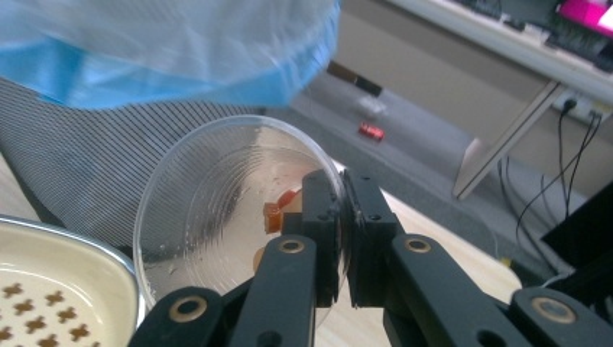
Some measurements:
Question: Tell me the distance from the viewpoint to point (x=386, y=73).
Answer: 1.499 meters from the camera.

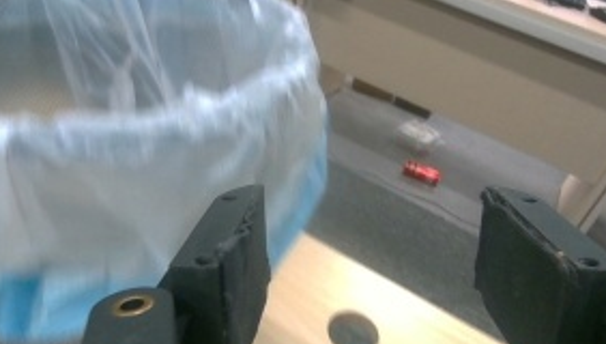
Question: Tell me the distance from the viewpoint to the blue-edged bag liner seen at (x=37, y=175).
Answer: 0.148 meters from the camera.

